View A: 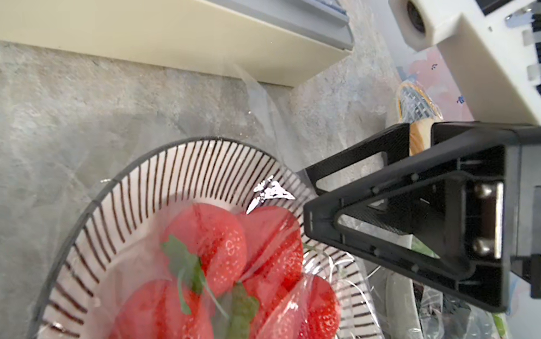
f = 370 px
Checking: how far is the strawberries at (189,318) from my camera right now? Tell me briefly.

That's 131mm.

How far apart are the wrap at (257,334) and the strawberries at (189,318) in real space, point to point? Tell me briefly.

Estimated: 33mm.

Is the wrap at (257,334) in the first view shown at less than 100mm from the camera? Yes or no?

No.

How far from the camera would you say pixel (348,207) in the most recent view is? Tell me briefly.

Maybe 170mm.

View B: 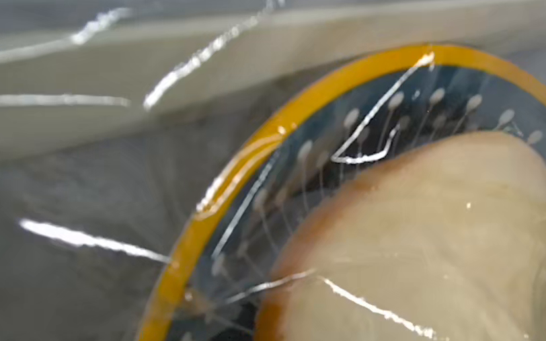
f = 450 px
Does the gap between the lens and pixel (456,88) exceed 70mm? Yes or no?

Yes.

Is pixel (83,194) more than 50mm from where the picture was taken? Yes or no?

Yes.

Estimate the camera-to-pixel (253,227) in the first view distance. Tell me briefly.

Looks like 181mm.

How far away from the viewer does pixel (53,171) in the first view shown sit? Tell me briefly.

Close to 144mm.

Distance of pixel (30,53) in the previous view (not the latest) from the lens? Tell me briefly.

About 153mm from the camera.

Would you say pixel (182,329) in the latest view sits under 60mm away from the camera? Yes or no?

No.

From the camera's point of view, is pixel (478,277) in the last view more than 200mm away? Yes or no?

No.

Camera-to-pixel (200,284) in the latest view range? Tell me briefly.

That's 82mm.

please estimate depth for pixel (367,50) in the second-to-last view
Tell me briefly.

560mm, roughly.

